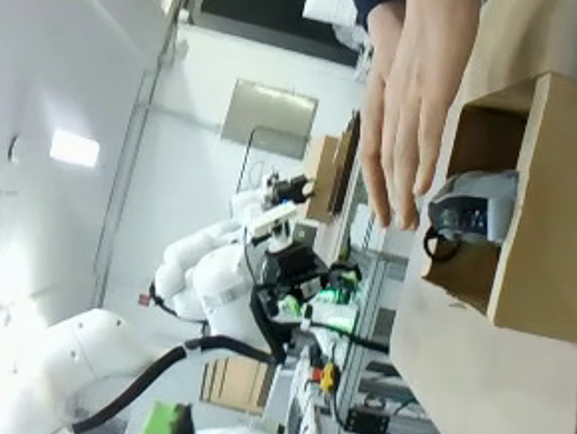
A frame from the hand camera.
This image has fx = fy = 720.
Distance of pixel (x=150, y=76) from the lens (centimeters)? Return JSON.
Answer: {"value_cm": 597.3}
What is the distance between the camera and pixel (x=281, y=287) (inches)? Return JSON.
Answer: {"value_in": 41.7}
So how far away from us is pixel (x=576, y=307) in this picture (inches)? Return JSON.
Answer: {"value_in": 18.6}
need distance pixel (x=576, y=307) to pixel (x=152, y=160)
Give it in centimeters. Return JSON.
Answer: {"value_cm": 569.6}
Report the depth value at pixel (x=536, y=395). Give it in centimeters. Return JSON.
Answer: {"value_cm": 56.3}
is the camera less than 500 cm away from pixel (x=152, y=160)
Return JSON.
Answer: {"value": false}
